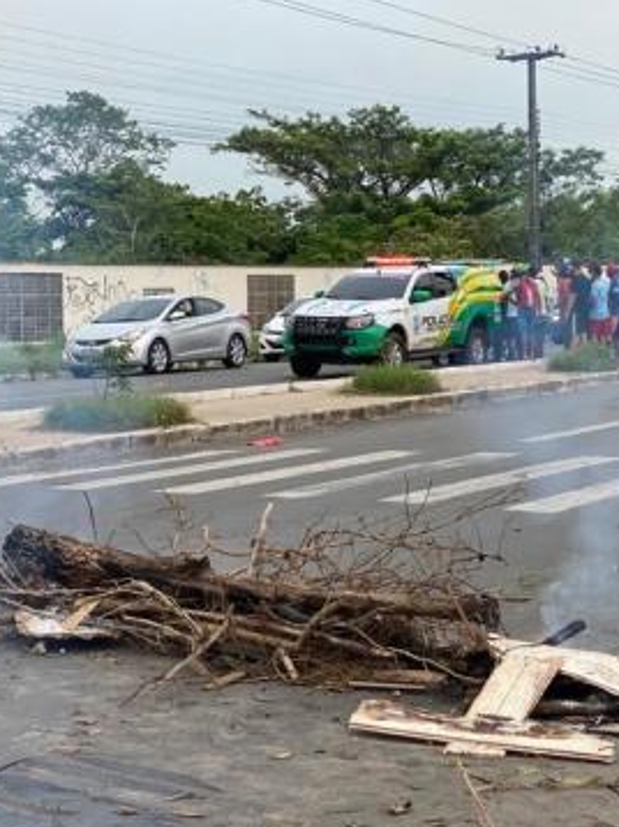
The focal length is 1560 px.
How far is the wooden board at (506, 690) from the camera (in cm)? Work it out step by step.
Edges: (536, 647), (488, 720)
Actual span ≈ 34.0 cm
Span in the image = √((536 − 488)² + (720 − 647)²) = 87 px
Distance from the camera = focal length × actual span / span in the image = 1560 × 34.0 / 87 = 609.7 cm
